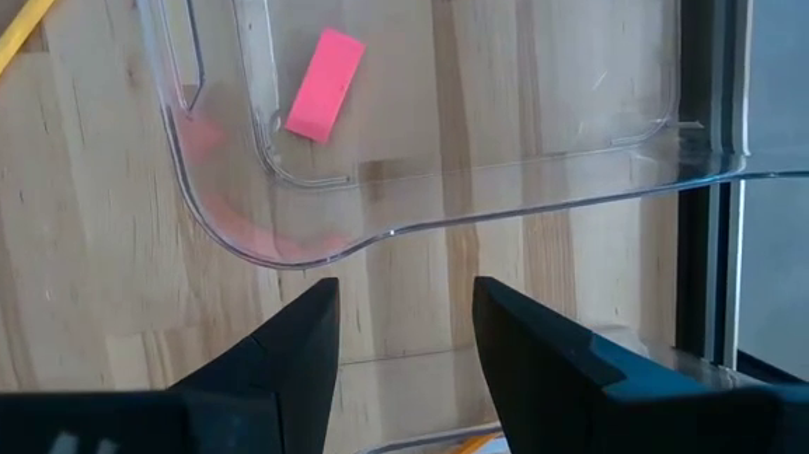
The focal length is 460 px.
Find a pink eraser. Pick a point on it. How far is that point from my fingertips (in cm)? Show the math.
Where the fingertips would meet: at (412, 297), depth ≈ 10.9 cm
Pink eraser: at (325, 84), depth ≈ 21.9 cm
Forward = object depth - fingertip depth = 21.9 - 10.9 = 11.0 cm
Right of the fingertips ≈ -3.1 cm
Down from the fingertips ≈ -8.4 cm
Straight-line distance = √(forward² + right² + down²) = √(11.0² + (-3.1)² + (-8.4)²) = 14.2 cm
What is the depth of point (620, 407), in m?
0.055
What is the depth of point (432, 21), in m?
0.232
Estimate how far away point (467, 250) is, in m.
0.253
